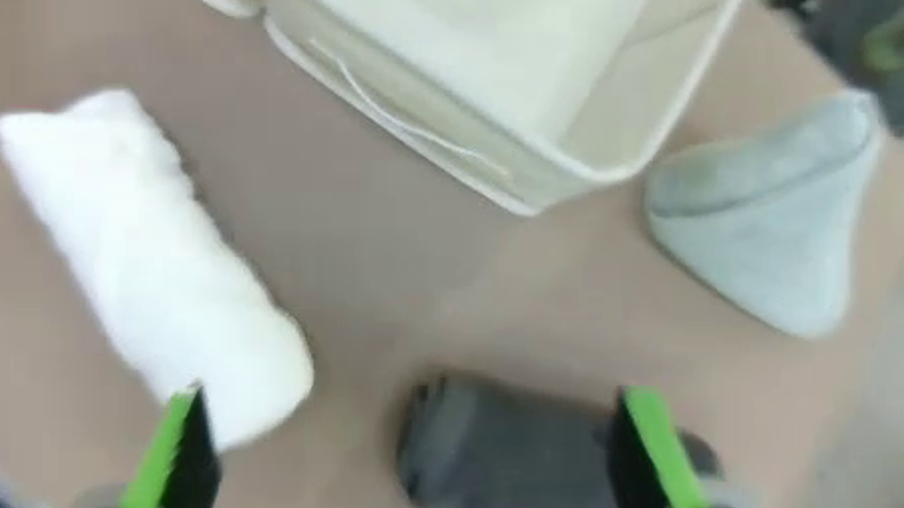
**Question:** To slide the dark grey roll @ (x=525, y=450) away from the white roll @ (x=155, y=260), which way should I push it, right or left, from the camera's view?
**Answer:** right

**Question:** Counting items across the picture from one side, which side, left or right, should you count from for the dark grey roll @ (x=525, y=450) to be counted before the white roll @ (x=155, y=260)?
**Answer:** right

